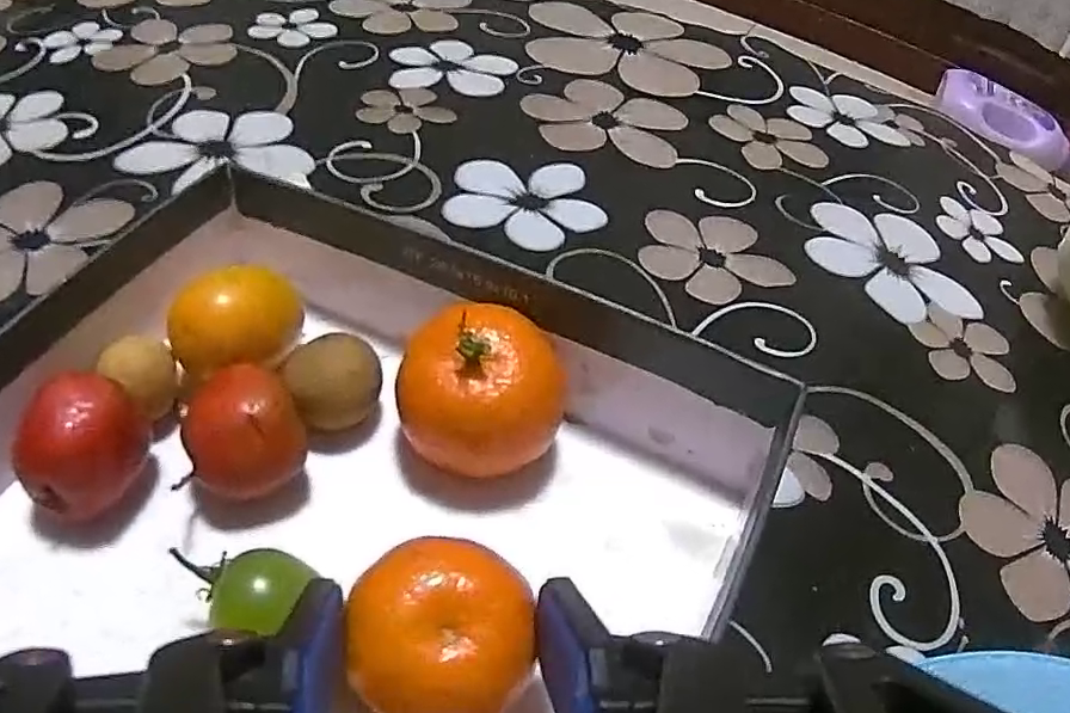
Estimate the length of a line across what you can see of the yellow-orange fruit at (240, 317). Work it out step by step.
Real span ≈ 3.8 cm
Endpoints: (166, 341), (300, 299)
Apparent span = sqrt((300 - 166)^2 + (341 - 299)^2) = 140 px
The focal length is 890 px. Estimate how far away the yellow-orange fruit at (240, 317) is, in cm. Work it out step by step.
Depth = focal length * real span / apparent span = 890 * 3.8 / 140 = 24.2 cm
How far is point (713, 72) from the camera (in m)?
0.406
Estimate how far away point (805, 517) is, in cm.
22.7
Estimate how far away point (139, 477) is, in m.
0.222
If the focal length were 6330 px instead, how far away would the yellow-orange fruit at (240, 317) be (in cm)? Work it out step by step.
Depth = focal length * real span / apparent span = 6330 * 3.8 / 140 = 171.8 cm
